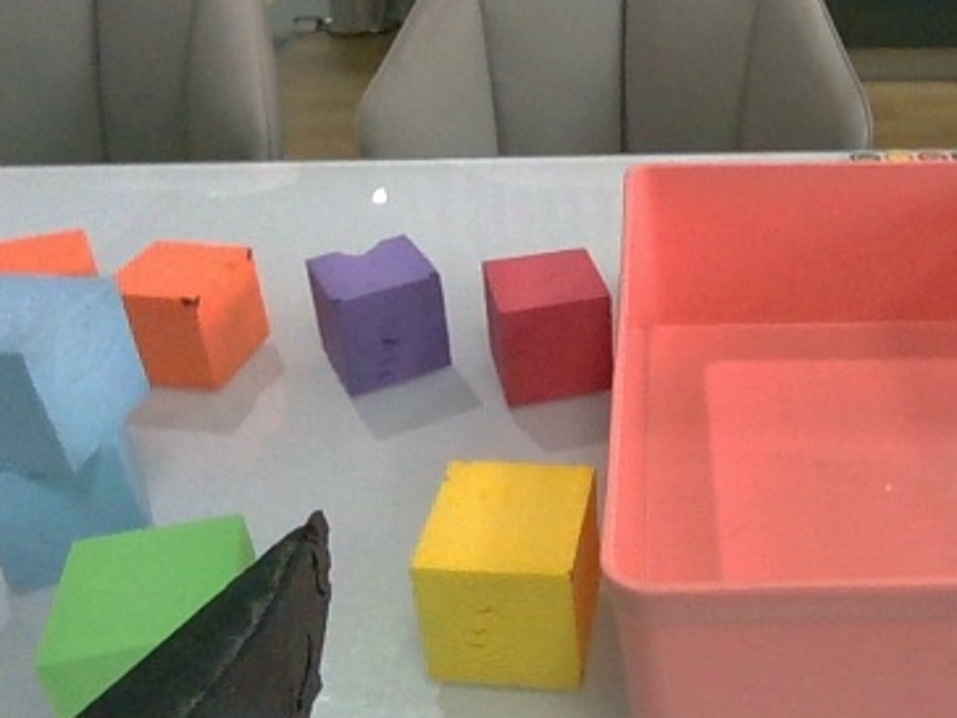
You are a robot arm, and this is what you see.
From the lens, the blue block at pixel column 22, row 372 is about 38.8cm away.
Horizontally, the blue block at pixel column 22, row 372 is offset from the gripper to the left.
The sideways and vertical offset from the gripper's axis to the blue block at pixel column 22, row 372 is 23.8cm left and 14.7cm down.
